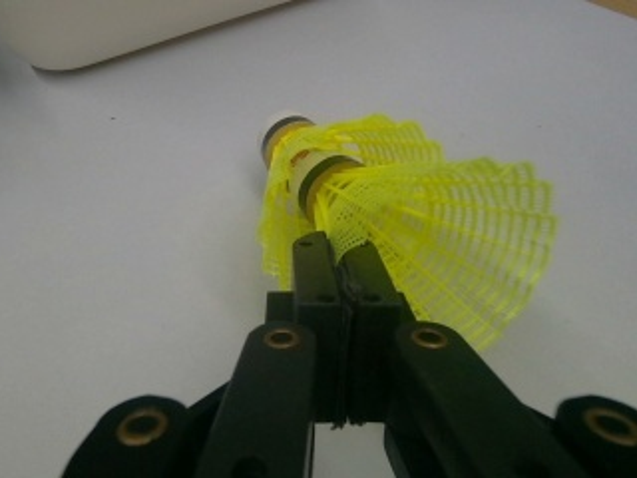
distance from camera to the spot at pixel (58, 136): 0.208 metres
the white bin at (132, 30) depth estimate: 0.236 metres
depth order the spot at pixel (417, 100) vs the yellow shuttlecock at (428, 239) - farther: the spot at pixel (417, 100)
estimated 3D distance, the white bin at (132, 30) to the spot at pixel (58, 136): 0.076 metres
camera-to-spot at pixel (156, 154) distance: 0.199 metres
